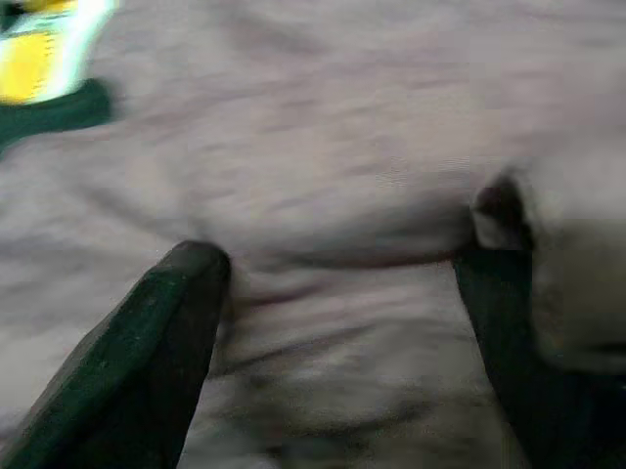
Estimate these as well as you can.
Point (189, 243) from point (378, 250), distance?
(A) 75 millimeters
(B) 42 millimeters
B
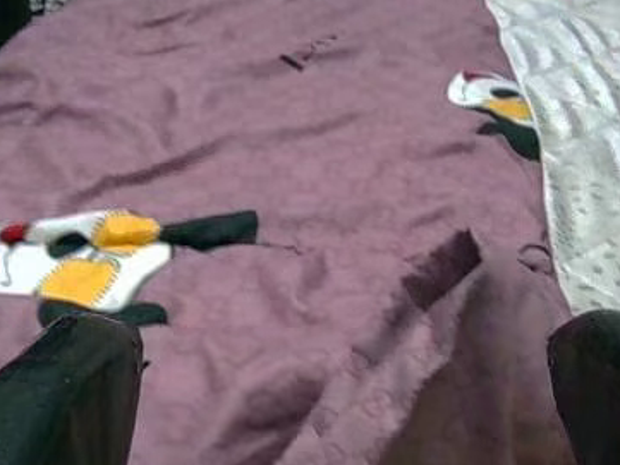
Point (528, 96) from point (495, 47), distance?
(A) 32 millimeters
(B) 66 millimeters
B
